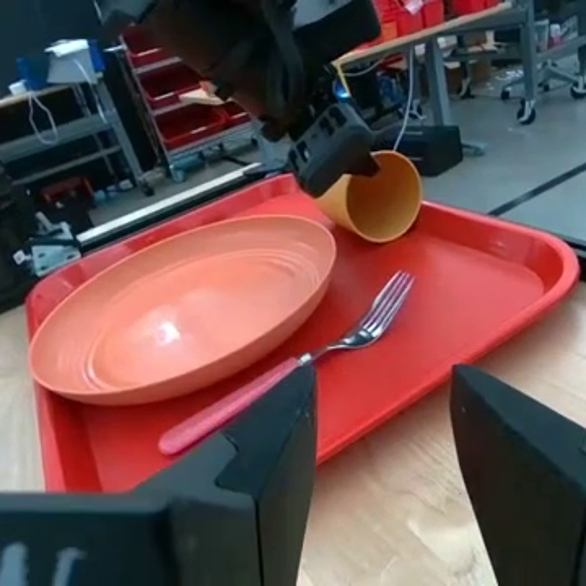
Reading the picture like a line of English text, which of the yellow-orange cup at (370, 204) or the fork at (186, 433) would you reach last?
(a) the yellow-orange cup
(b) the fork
(a)
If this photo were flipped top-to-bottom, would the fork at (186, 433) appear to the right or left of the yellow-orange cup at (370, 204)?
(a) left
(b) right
(a)
